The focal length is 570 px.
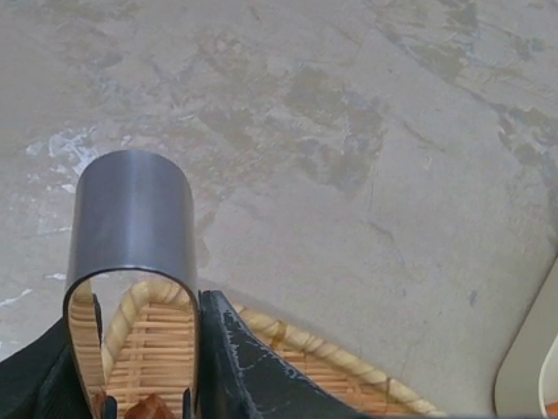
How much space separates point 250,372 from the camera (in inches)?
3.74

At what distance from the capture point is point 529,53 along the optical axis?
0.469 meters

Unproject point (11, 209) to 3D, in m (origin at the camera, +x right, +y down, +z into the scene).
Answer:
(-0.151, 0.000, 0.299)

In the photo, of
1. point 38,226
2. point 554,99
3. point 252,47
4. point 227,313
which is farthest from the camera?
point 554,99

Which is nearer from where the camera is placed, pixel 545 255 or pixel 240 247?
pixel 240 247

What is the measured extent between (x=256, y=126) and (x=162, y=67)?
0.073 metres

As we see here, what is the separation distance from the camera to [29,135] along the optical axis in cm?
31.7

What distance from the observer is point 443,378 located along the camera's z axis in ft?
1.141

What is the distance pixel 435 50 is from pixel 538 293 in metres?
0.186

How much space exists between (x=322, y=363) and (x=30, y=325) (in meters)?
0.153

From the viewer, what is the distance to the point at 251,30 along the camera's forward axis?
396 mm

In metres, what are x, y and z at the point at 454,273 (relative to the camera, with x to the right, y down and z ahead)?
(0.108, 0.040, 0.376)

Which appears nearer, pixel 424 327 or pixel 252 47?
pixel 424 327

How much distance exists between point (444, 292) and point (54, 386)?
31.7cm

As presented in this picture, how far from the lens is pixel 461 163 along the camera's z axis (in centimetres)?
40.9

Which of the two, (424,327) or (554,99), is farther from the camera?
(554,99)

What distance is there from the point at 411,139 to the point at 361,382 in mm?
181

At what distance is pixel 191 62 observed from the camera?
1.217ft

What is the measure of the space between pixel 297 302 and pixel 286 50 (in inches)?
6.96

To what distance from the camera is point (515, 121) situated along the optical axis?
439mm

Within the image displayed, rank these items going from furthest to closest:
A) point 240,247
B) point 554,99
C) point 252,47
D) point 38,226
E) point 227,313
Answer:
point 554,99, point 252,47, point 240,247, point 38,226, point 227,313

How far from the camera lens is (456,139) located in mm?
416

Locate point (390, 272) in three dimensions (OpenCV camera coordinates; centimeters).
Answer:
(6.6, 3.9, 36.2)
